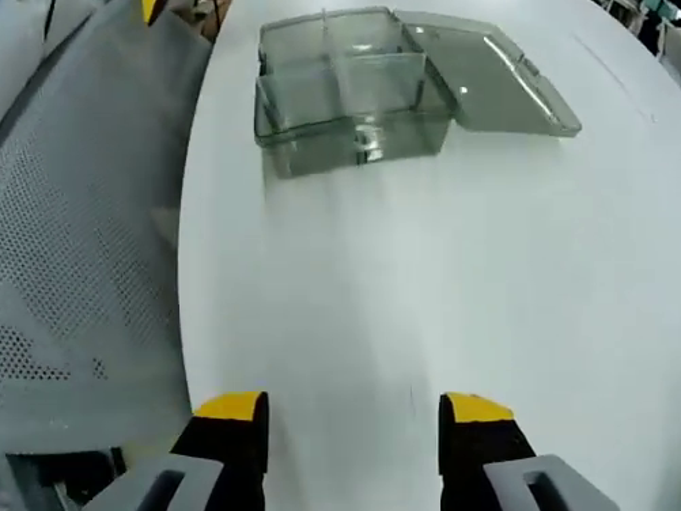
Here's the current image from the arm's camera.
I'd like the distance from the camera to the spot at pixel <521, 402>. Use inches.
Around 5.0 inches.
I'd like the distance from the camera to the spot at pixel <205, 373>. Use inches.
Around 6.0 inches.
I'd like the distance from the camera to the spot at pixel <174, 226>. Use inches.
Around 7.9 inches.
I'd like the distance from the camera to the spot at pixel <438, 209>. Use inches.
Around 6.7 inches.
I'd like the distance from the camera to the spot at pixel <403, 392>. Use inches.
Around 5.5 inches.
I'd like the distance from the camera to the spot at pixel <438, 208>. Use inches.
Around 6.7 inches.
